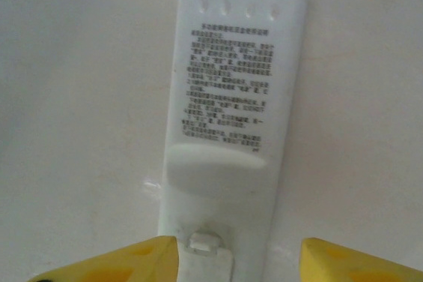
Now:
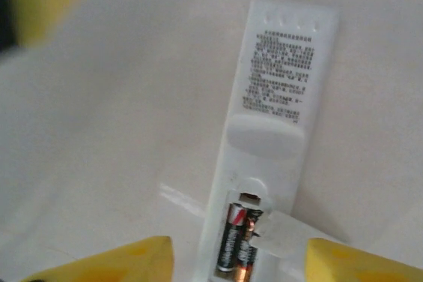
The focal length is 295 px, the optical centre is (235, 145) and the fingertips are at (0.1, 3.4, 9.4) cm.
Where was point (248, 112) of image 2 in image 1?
[190, 140]
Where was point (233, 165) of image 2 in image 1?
[180, 209]
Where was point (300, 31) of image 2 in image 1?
[251, 22]
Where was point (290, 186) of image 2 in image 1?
[257, 233]
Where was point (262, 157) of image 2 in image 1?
[216, 199]
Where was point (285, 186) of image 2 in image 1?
[250, 233]
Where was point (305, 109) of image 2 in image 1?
[268, 131]
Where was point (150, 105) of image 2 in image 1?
[74, 132]
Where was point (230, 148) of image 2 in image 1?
[172, 189]
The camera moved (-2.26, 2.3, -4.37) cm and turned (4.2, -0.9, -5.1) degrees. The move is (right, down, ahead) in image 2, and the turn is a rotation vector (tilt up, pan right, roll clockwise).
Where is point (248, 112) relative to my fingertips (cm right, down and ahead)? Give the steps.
Match in image 1: (190, 140)
Lens distortion: small
With the camera's turn undone = (190, 140) rotated by (-4.2, 0.9, 5.1) degrees = (194, 158)
Shift in x = 194 − 248 = -54 px
Pixels from centre = 194 − 235 = -41 px
Depth = (focal length × move right − pixels from centre × move ahead) ÷ shift = (295 × (-2.26) − (-41) × (-4.37)) ÷ (-54) = (-666.7 − 179.17) ÷ (-54) = -845.87 ÷ (-54) = 15.7 cm
Right of the camera = (x − centre x) × depth ÷ focal length = (248 − 235) × 15.7 ÷ 295 = 0.7 cm
Down from the camera = (y − centre y) × depth ÷ focal length = (112 − 145) × 15.7 ÷ 295 = -1.8 cm
Offset = (right, down, depth) − fingertips = (0.7, -1.8, 15.7) − (0.1, 3.4, 9.4) = (0.6, -5.2, 6.3) cm
Would closing now pinch that exact spot? no
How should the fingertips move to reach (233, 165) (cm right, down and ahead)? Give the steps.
Match in image 1: (180, 209)
Lens distortion: small
With the camera's turn undone = (180, 209) rotated by (-4.2, 0.9, 5.1) degrees = (177, 227)
Shift in y = 227 − 165 = 62 px
Pixels from centre = 227 − 145 = 82 px
Depth = (focal length × move down − pixels from centre × move ahead) ÷ shift = (295 × 2.3 − 82 × (-4.37)) ÷ 62 = (678.5 − (-358.34)) ÷ 62 = 1036.84 ÷ 62 = 16.7 cm
Right of the camera = (x − centre x) × depth ÷ focal length = (233 − 235) × 16.7 ÷ 295 = -0.1 cm
Down from the camera = (y − centre y) × depth ÷ focal length = (165 − 145) × 16.7 ÷ 295 = 1.1 cm
Offset = (right, down, depth) − fingertips = (-0.1, 1.1, 16.7) − (0.1, 3.4, 9.4) = (-0.2, -2.3, 7.3) cm
Would closing now pinch that exact spot? no
